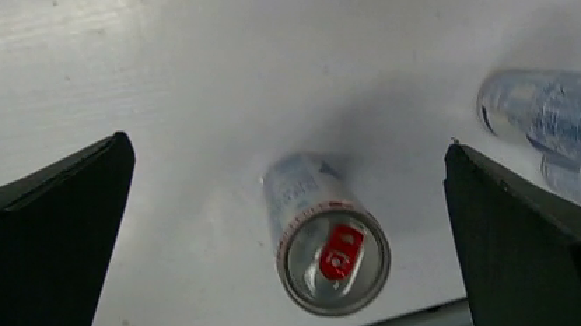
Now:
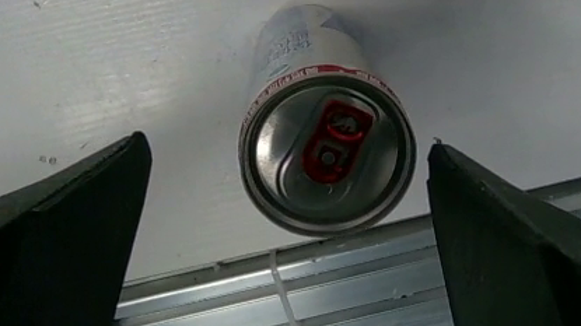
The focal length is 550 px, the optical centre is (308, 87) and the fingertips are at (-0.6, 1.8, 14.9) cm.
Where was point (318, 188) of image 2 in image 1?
[331, 284]
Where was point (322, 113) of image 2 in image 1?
[331, 233]
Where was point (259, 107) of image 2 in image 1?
[292, 232]
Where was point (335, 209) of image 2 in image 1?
[342, 298]
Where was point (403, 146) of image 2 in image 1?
[383, 251]
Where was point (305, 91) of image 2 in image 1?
[319, 220]
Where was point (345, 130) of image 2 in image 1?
[346, 243]
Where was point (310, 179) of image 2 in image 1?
[325, 279]
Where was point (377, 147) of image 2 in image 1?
[366, 253]
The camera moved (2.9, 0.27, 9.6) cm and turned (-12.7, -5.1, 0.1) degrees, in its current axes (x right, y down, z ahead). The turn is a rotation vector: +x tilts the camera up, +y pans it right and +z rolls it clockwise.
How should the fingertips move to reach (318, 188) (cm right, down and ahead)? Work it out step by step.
In image 1: (331, 284)
Lens distortion: small
Without the rotation = (331, 284) rotated by (12.7, 5.1, -0.1) degrees = (378, 155)
Shift in x = 378 - 318 = 60 px
Pixels from centre = 378 - 308 = 70 px
Depth = (focal length * move right - pixels from centre * move ahead) / shift = (550 * 2.9 - 70 * 9.6) / 60 = (1595 - 672) / 60 = 923 / 60 = 15.4 cm
Right of the camera = (x - centre x) * depth / focal length = (318 - 308) * 15.4 / 550 = 0.3 cm
Down from the camera = (y - centre y) * depth / focal length = (188 - 87) * 15.4 / 550 = 2.8 cm
Offset = (right, down, depth) - fingertips = (0.3, 2.8, 15.4) - (-0.6, 1.8, 14.9) = (0.9, 1.0, 0.5) cm
If I closed now, would that point be between the fingertips? maybe
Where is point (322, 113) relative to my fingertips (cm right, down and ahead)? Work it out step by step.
In image 1: (331, 233)
Lens distortion: small
Without the rotation = (331, 233) rotated by (12.7, 5.1, -0.1) degrees = (379, 108)
Shift in x = 379 - 322 = 57 px
Pixels from centre = 379 - 308 = 71 px
Depth = (focal length * move right - pixels from centre * move ahead) / shift = (550 * 2.9 - 71 * 9.6) / 57 = (1595 - 681.6) / 57 = 913.4 / 57 = 16.0 cm
Right of the camera = (x - centre x) * depth / focal length = (322 - 308) * 16.0 / 550 = 0.4 cm
Down from the camera = (y - centre y) * depth / focal length = (113 - 87) * 16.0 / 550 = 0.8 cm
Offset = (right, down, depth) - fingertips = (0.4, 0.8, 16.0) - (-0.6, 1.8, 14.9) = (1.0, -1.0, 1.1) cm
If I closed now, would that point be between the fingertips? no
